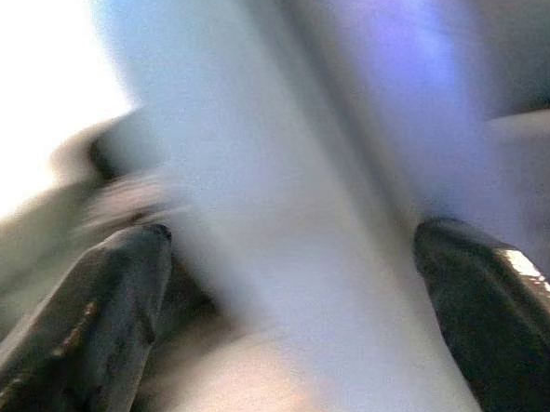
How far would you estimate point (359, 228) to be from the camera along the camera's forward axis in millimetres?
100

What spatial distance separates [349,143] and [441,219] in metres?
0.030

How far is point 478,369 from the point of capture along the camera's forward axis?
7.0 centimetres

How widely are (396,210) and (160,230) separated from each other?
2.58 inches

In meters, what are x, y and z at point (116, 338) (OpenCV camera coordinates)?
(-0.027, 0.023, 0.064)

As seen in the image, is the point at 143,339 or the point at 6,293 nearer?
the point at 143,339

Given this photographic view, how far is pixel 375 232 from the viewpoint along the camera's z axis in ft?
0.327

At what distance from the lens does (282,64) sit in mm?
88

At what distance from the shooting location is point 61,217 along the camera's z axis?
2.646 feet

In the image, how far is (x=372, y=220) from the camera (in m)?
0.099

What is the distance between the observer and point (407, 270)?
9.9 cm

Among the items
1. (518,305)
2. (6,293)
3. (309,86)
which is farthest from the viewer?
(6,293)

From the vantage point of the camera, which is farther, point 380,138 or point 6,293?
point 6,293

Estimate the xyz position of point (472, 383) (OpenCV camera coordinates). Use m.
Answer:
(0.037, 0.034, 0.071)

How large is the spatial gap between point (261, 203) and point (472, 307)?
55mm

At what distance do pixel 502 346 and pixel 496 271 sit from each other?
0.043 ft

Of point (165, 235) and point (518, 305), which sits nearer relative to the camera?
point (518, 305)

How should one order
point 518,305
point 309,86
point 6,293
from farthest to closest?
point 6,293 > point 309,86 > point 518,305

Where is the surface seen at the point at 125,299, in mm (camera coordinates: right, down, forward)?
(-28, 18, 71)

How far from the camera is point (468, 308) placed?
76 millimetres

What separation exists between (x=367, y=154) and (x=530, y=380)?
0.184ft

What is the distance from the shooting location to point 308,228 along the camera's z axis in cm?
10.2

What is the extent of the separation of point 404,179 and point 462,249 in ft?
0.083
